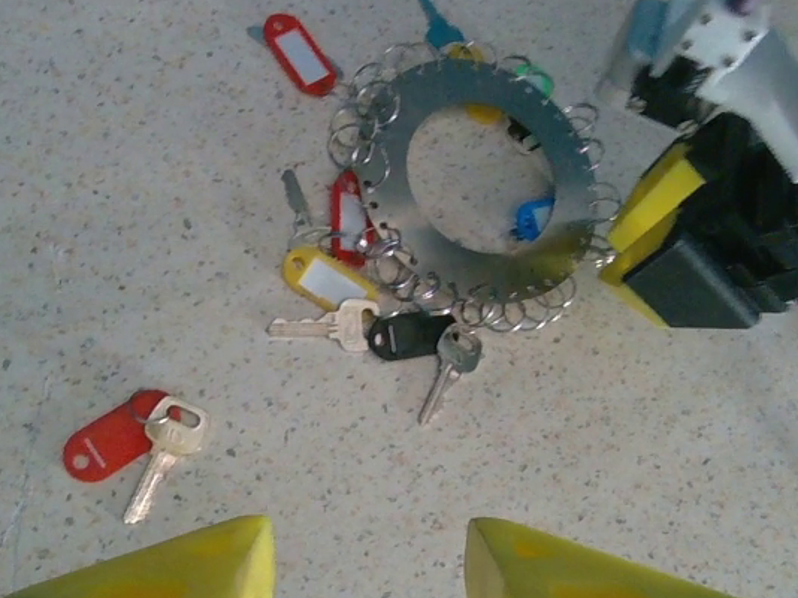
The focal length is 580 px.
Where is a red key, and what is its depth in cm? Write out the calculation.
Location: (350, 220)
Edges: (351, 172), (354, 266)
Apparent size = sqrt((354 - 351)**2 + (266 - 172)**2) = 94 px
Real size ~ 4.9 cm
Depth = focal length * real size / apparent size = 580 * 4.9 / 94 = 30.2 cm
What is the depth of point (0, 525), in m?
0.220
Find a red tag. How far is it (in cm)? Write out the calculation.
Location: (290, 41)
Edges: (270, 16), (326, 93)
Apparent size = sqrt((326 - 270)**2 + (93 - 16)**2) = 95 px
Real size ~ 5.0 cm
Depth = focal length * real size / apparent size = 580 * 5.0 / 95 = 30.5 cm
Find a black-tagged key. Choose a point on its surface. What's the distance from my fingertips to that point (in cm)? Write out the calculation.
Where the fingertips would meet: pixel (369, 546), depth ~ 9.3 cm
Black-tagged key: pixel (399, 337), depth ~ 28.0 cm
Ahead = object depth - fingertip depth = 28.0 - 9.3 = 18.7 cm
Right of the fingertips ~ 1.7 cm
Down from the fingertips ~ -3.2 cm
Distance = sqrt(ahead**2 + right**2 + down**2) = sqrt(18.7**2 + 1.7**2 + (-3.2)**2) = 19.0 cm
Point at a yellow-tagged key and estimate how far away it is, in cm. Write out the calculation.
Location: (323, 280)
Edges: (285, 256), (353, 298)
Apparent size = sqrt((353 - 285)**2 + (298 - 256)**2) = 80 px
Real size ~ 3.7 cm
Depth = focal length * real size / apparent size = 580 * 3.7 / 80 = 26.8 cm
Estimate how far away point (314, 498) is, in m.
0.256
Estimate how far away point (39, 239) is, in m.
0.246
